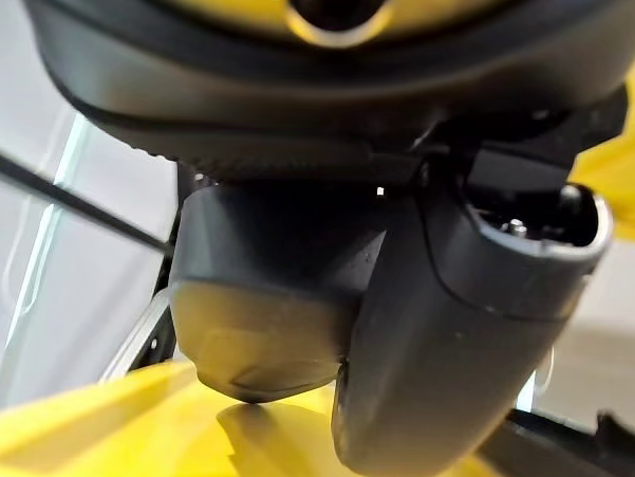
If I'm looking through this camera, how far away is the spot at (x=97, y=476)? It's about 10.4 centimeters away.
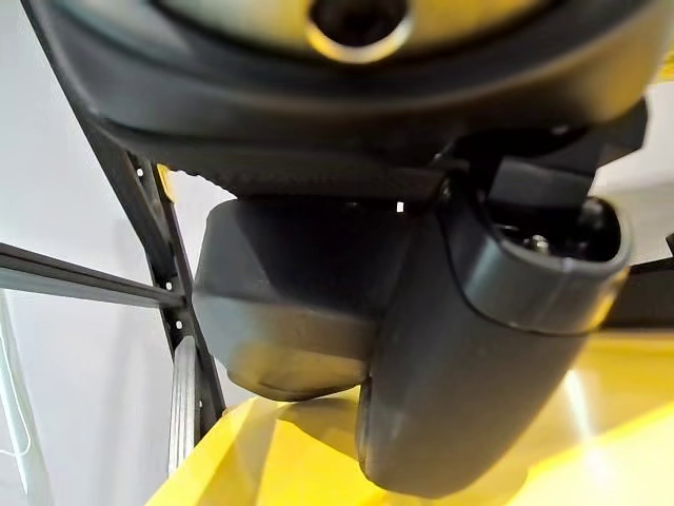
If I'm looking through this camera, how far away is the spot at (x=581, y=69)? It's about 4.3 centimeters away.
